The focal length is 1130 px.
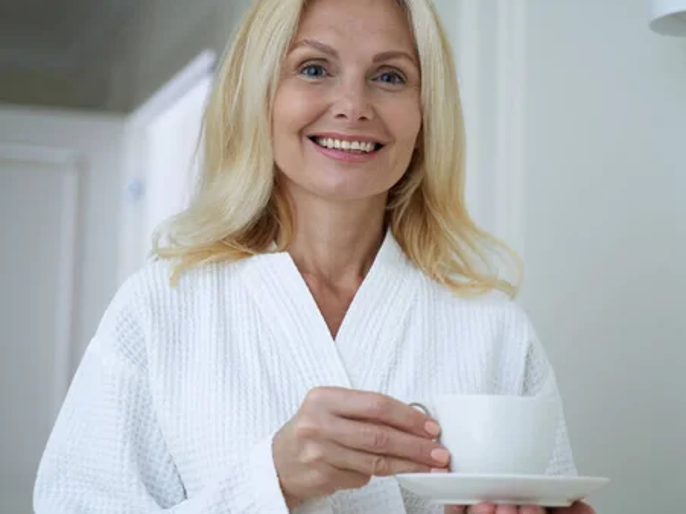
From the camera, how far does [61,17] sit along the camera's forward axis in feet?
15.9

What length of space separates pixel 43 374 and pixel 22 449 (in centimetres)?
24

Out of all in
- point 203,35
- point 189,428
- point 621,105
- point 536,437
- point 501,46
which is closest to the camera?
point 536,437

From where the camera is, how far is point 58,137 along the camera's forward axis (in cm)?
372

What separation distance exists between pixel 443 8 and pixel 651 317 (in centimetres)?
95

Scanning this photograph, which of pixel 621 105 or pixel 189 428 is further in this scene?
pixel 621 105

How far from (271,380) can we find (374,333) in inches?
5.6

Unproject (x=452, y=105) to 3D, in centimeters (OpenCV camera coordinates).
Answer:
(14, -19, 143)

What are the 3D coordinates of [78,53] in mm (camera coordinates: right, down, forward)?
(-1225, -939, 5189)

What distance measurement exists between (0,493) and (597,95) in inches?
99.0

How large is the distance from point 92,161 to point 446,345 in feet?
8.67

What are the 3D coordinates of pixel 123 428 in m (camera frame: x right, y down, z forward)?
(-0.24, 0.18, 1.21)

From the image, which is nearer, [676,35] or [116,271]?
[676,35]

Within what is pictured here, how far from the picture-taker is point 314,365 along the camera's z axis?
1.29 metres

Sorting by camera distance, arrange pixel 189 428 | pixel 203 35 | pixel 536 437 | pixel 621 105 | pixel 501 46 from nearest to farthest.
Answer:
1. pixel 536 437
2. pixel 189 428
3. pixel 621 105
4. pixel 501 46
5. pixel 203 35

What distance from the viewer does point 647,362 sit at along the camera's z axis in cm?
155

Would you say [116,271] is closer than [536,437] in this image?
No

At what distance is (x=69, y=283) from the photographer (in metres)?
3.65

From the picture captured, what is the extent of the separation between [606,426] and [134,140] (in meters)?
2.48

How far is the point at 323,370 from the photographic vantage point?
50.5 inches

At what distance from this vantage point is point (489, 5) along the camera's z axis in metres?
2.07

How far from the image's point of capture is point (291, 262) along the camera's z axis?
1.37 metres

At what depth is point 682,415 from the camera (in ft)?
4.81
